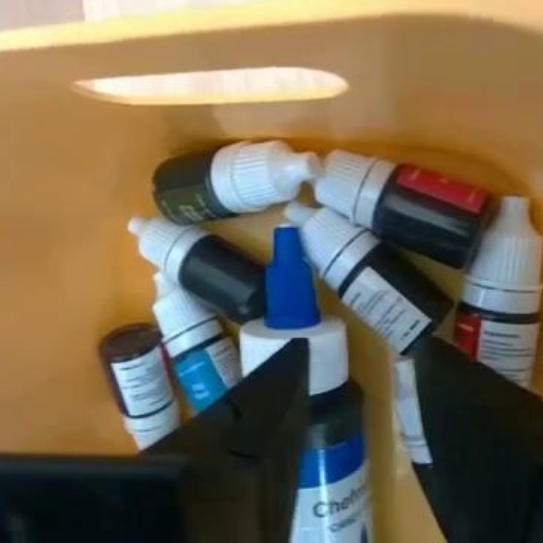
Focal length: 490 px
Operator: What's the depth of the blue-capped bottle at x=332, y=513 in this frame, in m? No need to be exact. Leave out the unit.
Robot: 0.12
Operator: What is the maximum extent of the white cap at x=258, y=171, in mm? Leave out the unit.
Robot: 26
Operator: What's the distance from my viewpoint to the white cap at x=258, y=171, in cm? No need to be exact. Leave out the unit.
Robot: 11
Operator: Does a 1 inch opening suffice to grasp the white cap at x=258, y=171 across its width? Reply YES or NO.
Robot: YES
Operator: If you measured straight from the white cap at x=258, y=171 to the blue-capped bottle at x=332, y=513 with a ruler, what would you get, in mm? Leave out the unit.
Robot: 83
